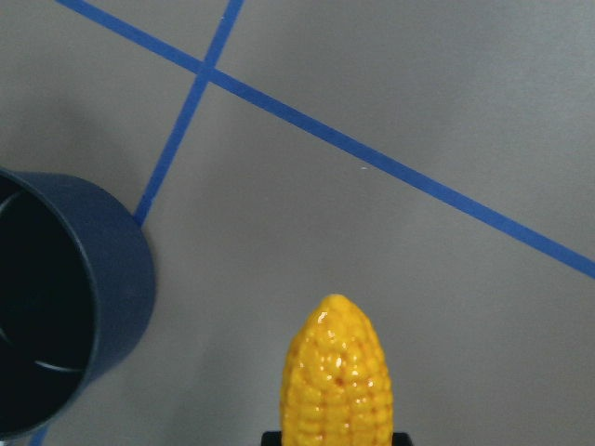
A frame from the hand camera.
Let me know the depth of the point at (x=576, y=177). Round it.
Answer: roughly 28 centimeters
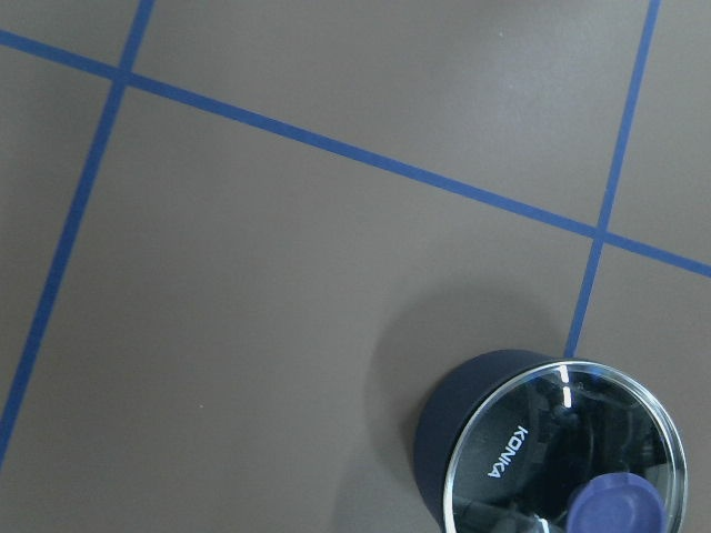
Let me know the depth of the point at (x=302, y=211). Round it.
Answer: roughly 40 centimeters
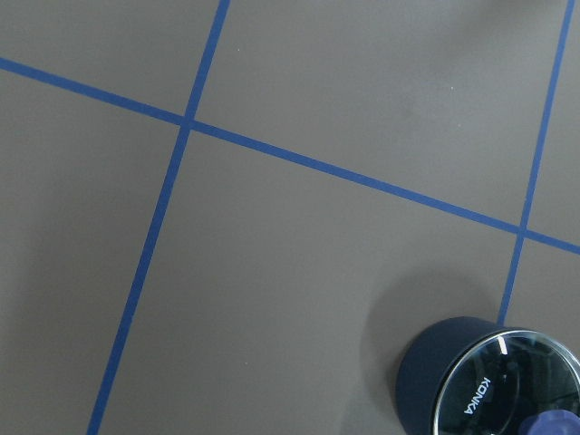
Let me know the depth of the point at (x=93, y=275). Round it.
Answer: roughly 40 centimeters
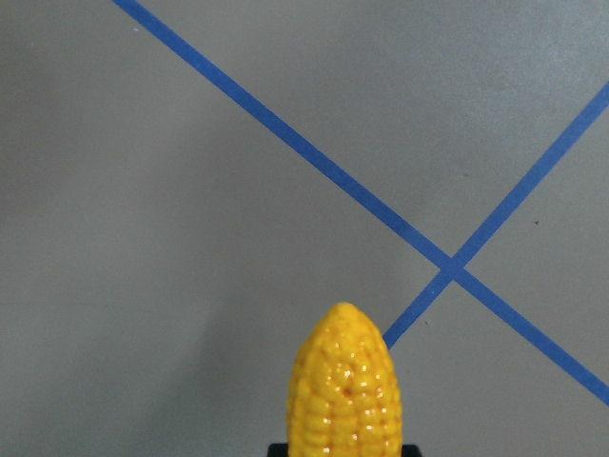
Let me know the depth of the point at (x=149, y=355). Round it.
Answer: roughly 31 centimeters
